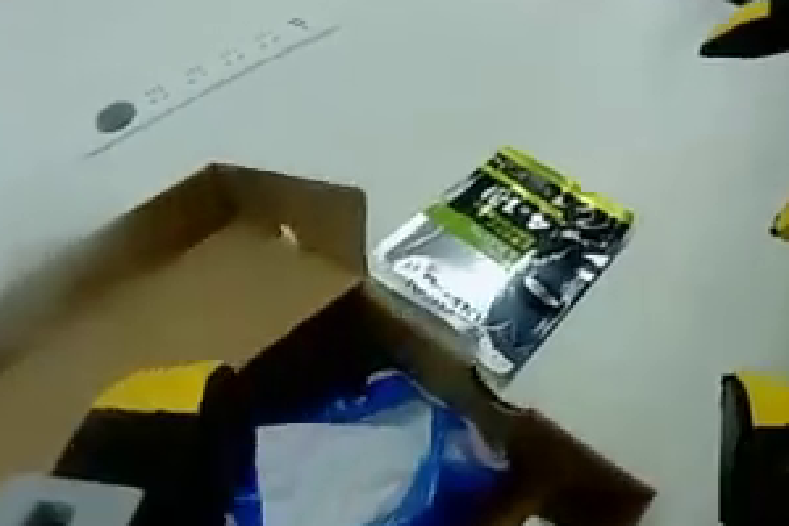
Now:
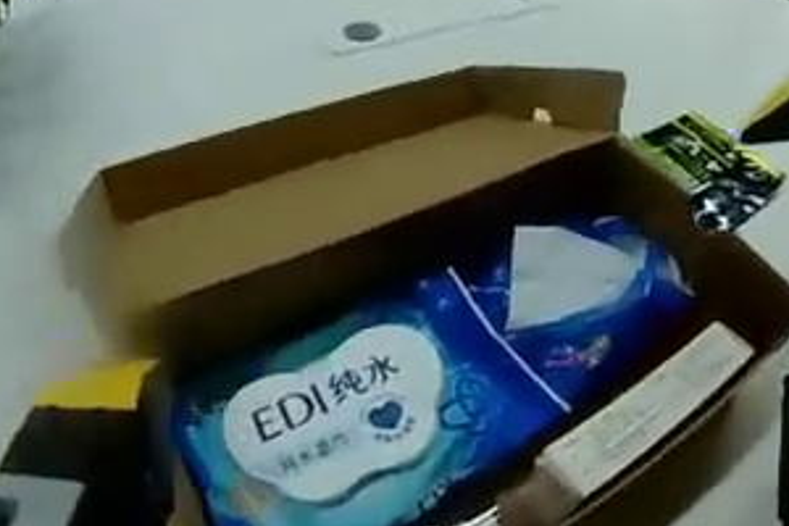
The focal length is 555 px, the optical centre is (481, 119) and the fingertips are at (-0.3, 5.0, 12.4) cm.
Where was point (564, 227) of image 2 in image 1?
[316, 420]
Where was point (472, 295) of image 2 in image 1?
[225, 516]
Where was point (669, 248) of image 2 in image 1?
[460, 411]
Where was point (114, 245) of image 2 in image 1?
out of view
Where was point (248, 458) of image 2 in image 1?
out of view
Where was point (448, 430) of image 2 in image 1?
out of view
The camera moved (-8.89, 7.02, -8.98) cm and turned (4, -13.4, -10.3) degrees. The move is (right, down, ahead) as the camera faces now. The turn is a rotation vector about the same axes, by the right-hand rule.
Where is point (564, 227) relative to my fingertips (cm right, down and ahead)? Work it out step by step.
In image 1: (316, 420)
Lens distortion: too large to triangulate
Depth by eye ≈ 30.7 cm
Right of the camera ≈ 4.7 cm
Down from the camera ≈ 6.1 cm
Offset = (right, down, depth) − fingertips = (4.7, 6.1, 30.7) − (-0.3, 5.0, 12.4) = (5.0, 1.1, 18.3) cm
Would the fingertips close on that exact spot? no
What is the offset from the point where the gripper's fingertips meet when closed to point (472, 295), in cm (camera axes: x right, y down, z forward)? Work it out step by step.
In image 1: (225, 516)
Lens distortion: too large to triangulate
Depth by eye ≈ 26.8 cm
Right of the camera ≈ -0.5 cm
Down from the camera ≈ 8.8 cm
Offset = (right, down, depth) − fingertips = (-0.5, 8.8, 26.8) − (-0.3, 5.0, 12.4) = (-0.2, 3.8, 14.4) cm
Would the fingertips close on that exact spot? no
